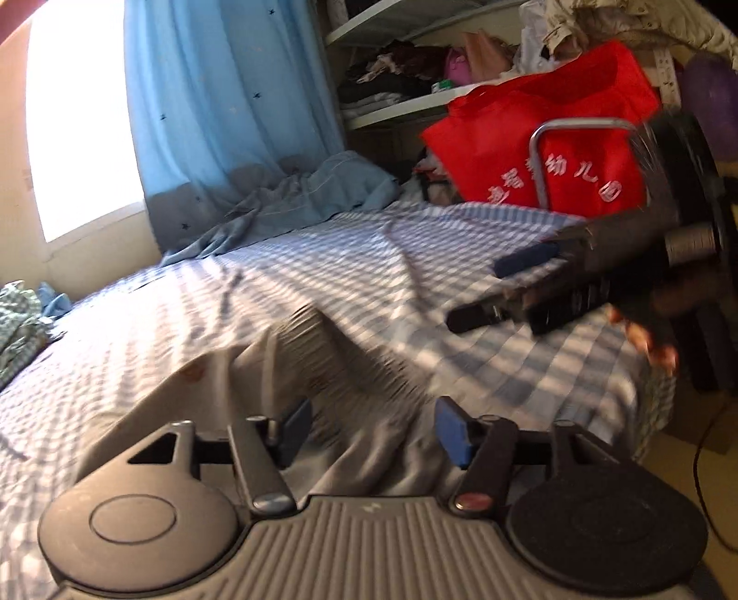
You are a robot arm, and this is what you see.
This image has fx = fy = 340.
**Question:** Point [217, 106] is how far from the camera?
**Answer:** Approximately 1.14 m.

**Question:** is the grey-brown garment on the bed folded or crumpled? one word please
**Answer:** crumpled

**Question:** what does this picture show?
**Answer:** a robot gripper's view of a bed with a checked sheet and a crumpled grey-brown garment on it, with another dark gripper arm on the right.

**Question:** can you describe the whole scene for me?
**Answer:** it's a bedroom with a blue and white checked bed, and a greyish-brown piece of clothing lies crumpled in front of the gripper. a blue curtain hangs by a bright window, and there are cluttered shelves and a red bag with white writing at the back. a black robotic gripper reaches in from the right.

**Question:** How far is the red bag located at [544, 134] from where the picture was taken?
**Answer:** Approximately 0.52 m.

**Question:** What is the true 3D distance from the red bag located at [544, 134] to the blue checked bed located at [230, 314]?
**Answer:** Approximately 0.64 m.

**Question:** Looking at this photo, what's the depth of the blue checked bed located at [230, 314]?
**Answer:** Approximately 0.47 m.

